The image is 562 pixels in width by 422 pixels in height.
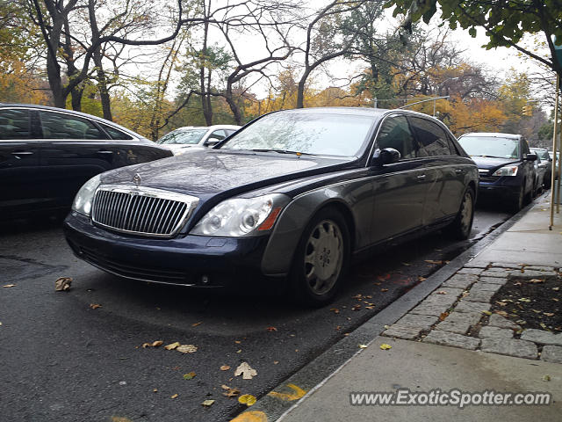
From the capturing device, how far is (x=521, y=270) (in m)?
5.42

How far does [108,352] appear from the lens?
327cm

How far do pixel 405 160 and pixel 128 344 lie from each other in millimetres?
3341

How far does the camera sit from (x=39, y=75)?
26.2 meters

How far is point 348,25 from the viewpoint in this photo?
4112 centimetres

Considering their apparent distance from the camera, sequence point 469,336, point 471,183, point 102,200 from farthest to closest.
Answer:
point 471,183
point 102,200
point 469,336

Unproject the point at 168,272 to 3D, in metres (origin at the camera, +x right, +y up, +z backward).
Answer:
(-0.75, -0.40, -3.74)

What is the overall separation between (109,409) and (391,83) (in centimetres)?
4782

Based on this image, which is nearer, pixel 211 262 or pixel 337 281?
pixel 211 262

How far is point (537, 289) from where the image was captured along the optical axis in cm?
466

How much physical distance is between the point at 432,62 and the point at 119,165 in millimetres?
48660

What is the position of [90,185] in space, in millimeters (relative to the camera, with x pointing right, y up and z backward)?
(-1573, 206, -4637)

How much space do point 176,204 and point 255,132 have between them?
2.06 m

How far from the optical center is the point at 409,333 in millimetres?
3570

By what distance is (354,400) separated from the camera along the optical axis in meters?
2.66

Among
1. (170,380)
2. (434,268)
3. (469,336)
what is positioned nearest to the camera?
(170,380)

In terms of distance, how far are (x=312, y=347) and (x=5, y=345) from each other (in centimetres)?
182

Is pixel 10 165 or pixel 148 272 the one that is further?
pixel 10 165

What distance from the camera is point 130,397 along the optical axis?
274 cm

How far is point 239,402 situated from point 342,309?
170 cm

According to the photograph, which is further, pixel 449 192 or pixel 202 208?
pixel 449 192

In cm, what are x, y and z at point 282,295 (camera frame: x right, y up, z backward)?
(1, -61, -405)

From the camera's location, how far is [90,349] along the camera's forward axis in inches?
130
